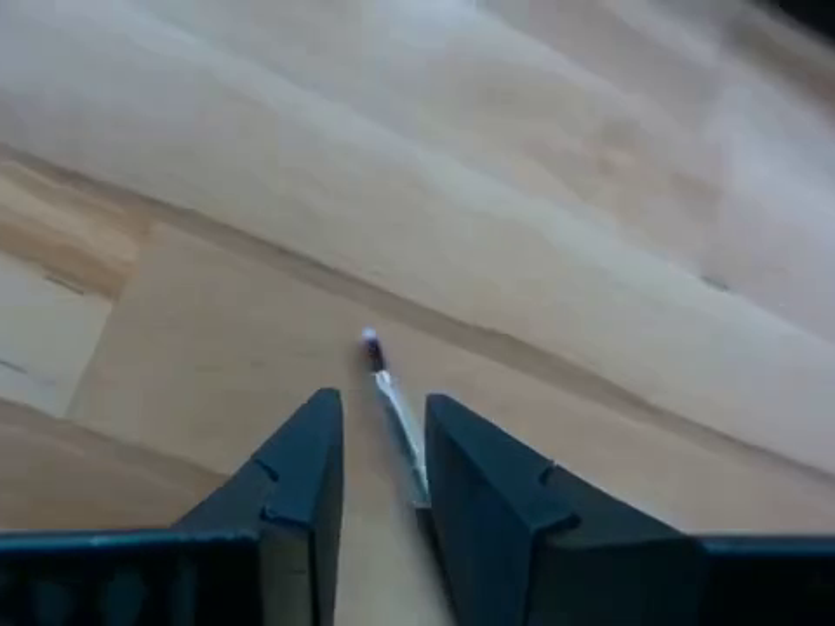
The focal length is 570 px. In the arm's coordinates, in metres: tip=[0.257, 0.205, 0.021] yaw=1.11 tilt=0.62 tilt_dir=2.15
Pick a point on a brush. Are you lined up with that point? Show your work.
Brush: at (390, 404)
Spot straight below the gripper: (370, 416)
Gap right in the image ≈ 0.004 m
Gap up in the image ≈ 0.003 m
Image right, in the arm's axes = (cos(yaw), sin(yaw)) = (cos(1.11), sin(1.11)) = (0.445, 0.896)
Image up, in the arm's axes = (-sin(yaw), cos(yaw)) = (-0.896, 0.445)
Move = gap right × image right + gap up × image up = 0.004 × (0.445, 0.896) + 0.003 × (-0.896, 0.445) = (-0.001, 0.005) m
Target = tip + move = (0.257, 0.205) + (-0.001, 0.005) = (0.256, 0.210) m
Length of the move = √((-0.001)² + 0.005²) = 0.005 m
Lined up (within 0.02 m)? 0.005 < 0.02, so yes
